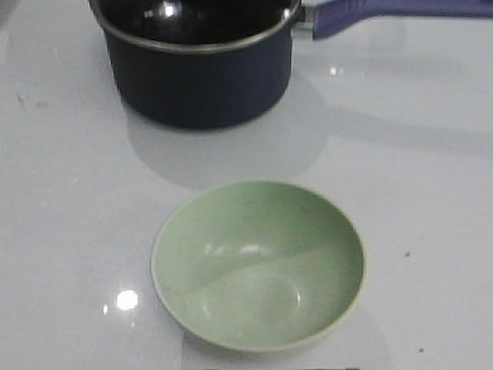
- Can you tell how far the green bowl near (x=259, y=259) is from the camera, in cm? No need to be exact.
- about 46 cm
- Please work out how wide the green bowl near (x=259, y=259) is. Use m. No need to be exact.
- about 0.13 m
